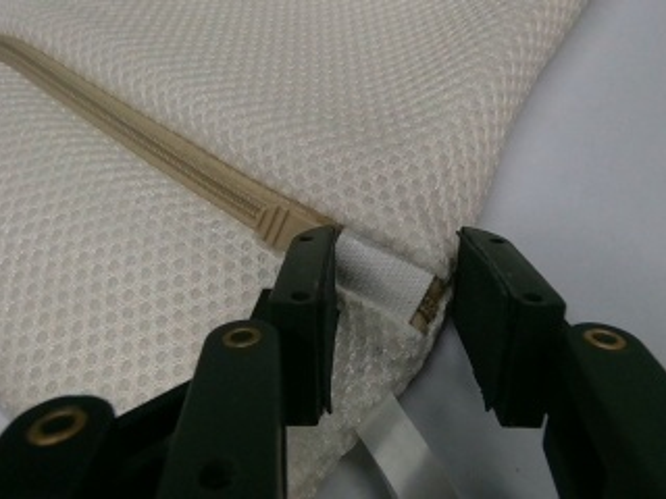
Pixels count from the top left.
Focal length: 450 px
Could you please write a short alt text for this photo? Two dark gripper fingers are positioned at the corner of a cream mesh fabric item with a tan zipper.
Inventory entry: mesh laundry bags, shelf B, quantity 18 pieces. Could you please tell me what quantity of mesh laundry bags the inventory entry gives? The entry gives a quantity of 18 pieces.
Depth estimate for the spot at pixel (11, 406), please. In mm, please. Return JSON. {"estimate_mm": 104}
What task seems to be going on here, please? The gripper seems to be reaching around the edge of a mesh fabric item, near the end of its zipper, perhaps to grasp it.
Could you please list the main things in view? Mesh fabric item, tan zipper, white tabs, dark gripper fingers, pale surface
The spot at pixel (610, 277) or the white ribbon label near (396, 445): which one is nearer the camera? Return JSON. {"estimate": "white ribbon label near (396, 445)"}
